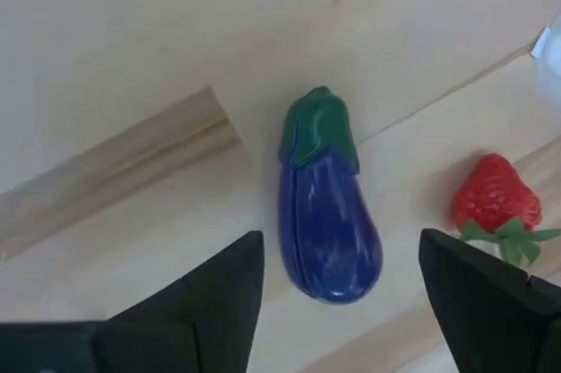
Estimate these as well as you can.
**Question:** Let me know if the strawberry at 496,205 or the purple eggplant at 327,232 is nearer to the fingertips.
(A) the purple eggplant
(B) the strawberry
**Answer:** A

